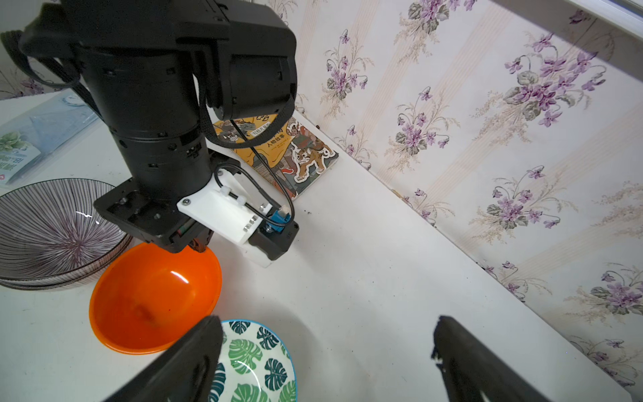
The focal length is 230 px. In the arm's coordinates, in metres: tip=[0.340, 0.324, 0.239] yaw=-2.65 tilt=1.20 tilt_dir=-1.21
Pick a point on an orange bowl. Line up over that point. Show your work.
Orange bowl: at (157, 290)
Spot straight below the gripper: (267, 376)
Error right in the picture ≈ -0.136 m
Error up in the picture ≈ 0.070 m
Picture right, in the arm's axes = (cos(yaw), sin(yaw)) = (cos(-2.65), sin(-2.65)) = (-0.882, -0.472)
Picture up, in the arm's axes = (-sin(yaw), cos(yaw)) = (0.472, -0.882)
Move = error right × picture right + error up × picture up = -0.136 × (-0.882, -0.472) + 0.070 × (0.472, -0.882) = (0.153, 0.002) m
Target = tip + move = (0.340, 0.324) + (0.153, 0.002) = (0.493, 0.326) m
Length of the move = √(0.153² + 0.002²) = 0.153 m
Already lined up (within 0.02 m)? 0.153 ≥ 0.02, so no
